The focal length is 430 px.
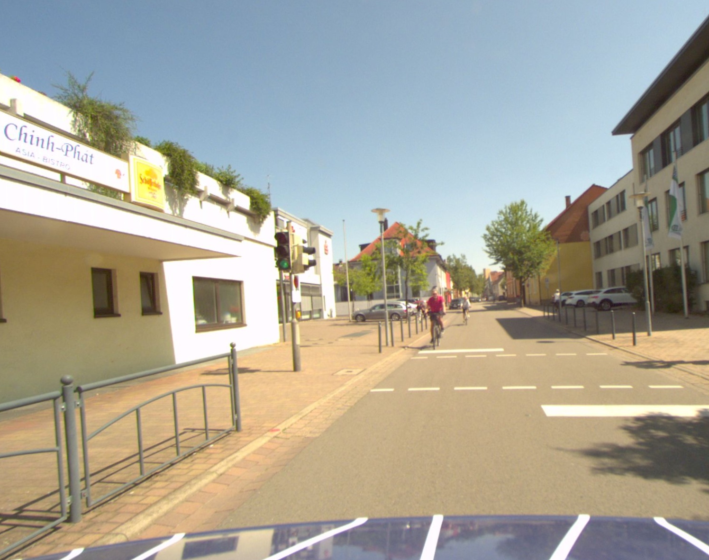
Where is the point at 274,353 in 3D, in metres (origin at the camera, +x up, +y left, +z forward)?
(-2.41, 2.39, 14.76)

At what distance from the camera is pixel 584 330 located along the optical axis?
15.5 metres

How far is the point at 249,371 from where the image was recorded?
35.7 feet

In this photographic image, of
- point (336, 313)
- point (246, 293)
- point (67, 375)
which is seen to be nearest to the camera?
point (67, 375)

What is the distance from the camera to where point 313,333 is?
81.2 feet

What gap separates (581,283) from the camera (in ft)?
146

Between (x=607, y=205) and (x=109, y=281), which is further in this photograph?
(x=607, y=205)

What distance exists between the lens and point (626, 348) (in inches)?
419

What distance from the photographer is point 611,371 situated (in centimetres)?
808

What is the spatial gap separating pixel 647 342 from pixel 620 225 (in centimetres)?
2886

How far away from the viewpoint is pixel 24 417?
25.3 ft

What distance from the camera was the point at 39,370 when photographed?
337 inches

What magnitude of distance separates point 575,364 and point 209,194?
36.5 feet

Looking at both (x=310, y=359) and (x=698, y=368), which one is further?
(x=310, y=359)

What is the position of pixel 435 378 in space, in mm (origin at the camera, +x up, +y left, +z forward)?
(-2008, -1716, 8544)

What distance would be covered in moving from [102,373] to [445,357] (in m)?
7.65

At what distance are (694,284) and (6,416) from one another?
23909 mm

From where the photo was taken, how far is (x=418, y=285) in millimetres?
49055

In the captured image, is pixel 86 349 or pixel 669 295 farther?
pixel 669 295

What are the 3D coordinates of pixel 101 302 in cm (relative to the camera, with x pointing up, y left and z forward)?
(-50, 503, 1016)

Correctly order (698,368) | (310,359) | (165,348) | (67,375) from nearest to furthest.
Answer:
(698,368) → (67,375) → (165,348) → (310,359)

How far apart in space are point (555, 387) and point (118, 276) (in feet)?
30.4

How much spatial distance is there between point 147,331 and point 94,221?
15.1 feet
